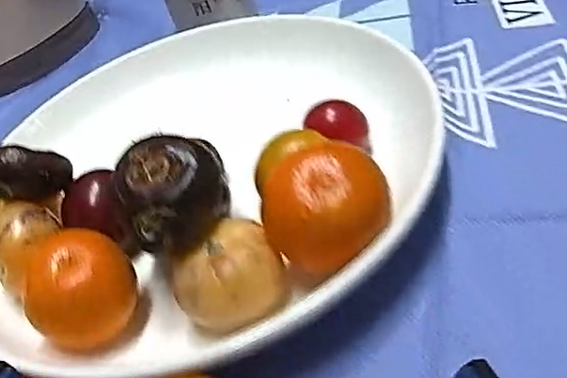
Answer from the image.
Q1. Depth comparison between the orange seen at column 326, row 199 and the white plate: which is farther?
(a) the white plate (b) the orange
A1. (a)

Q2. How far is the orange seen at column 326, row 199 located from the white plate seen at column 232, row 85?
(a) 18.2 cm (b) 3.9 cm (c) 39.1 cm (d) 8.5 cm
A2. (a)

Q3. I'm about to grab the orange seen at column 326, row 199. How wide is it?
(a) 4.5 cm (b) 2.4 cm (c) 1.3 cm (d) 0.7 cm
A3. (a)

